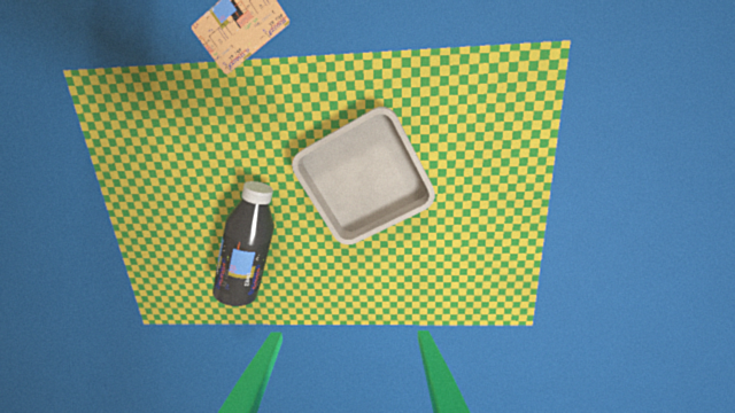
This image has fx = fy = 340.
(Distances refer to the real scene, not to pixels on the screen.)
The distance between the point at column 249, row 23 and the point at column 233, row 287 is 10.8 inches.
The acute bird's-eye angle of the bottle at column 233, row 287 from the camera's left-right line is 72 deg.
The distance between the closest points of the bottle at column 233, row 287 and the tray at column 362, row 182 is 1.3 inches.
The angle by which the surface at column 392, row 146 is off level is 0 deg.
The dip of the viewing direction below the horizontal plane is 70 deg.
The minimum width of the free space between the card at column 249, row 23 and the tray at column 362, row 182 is 4.1 inches.
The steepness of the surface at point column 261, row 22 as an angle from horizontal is 0 deg.
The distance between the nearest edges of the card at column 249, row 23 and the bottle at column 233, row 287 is 4.4 inches.
